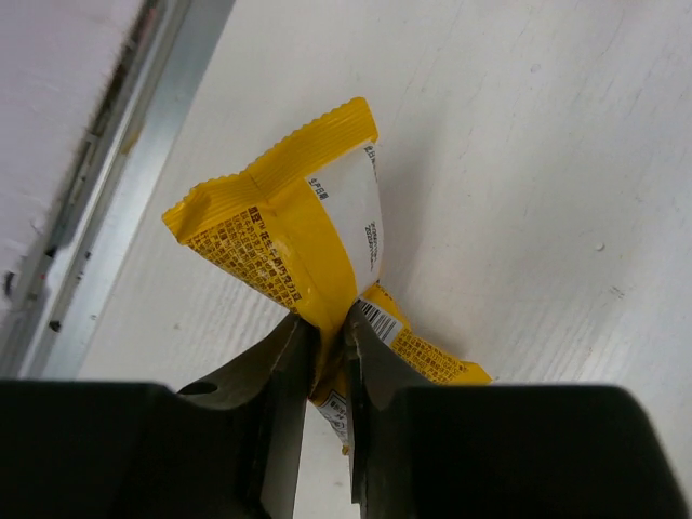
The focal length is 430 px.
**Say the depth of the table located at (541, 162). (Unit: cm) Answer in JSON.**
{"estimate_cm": 17.5}

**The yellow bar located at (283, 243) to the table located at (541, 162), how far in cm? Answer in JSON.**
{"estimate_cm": 12.1}

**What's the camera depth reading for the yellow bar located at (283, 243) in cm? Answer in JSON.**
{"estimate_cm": 11.4}

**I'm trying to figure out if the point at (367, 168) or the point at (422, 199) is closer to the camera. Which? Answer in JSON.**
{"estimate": "point at (367, 168)"}

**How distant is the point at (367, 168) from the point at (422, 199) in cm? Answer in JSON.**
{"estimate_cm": 6.4}

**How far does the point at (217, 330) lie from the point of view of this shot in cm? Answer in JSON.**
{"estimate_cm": 19.1}

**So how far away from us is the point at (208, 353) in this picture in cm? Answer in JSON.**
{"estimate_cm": 19.2}

